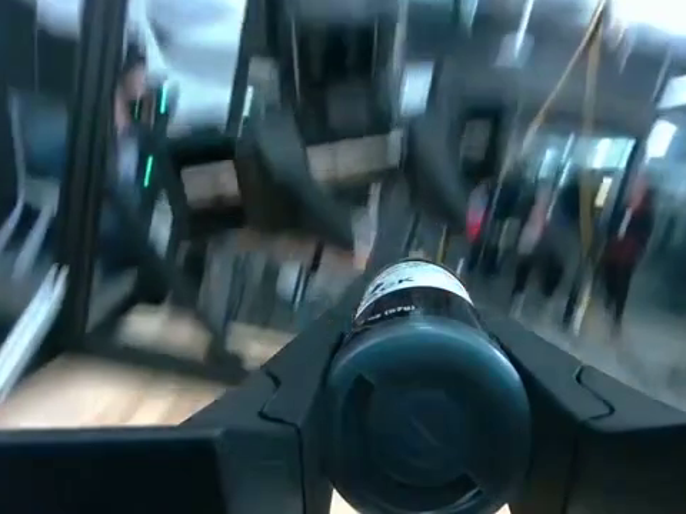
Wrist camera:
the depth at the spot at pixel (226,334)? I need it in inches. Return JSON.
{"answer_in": 22.6}

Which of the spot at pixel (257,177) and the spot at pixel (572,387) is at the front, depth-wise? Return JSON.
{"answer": "spot at pixel (572,387)"}

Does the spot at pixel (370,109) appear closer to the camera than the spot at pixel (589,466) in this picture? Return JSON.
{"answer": false}

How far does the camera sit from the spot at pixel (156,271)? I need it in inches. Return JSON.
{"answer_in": 21.8}

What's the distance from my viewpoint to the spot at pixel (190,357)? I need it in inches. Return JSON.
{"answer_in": 24.1}

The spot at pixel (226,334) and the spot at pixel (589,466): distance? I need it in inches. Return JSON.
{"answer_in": 21.7}

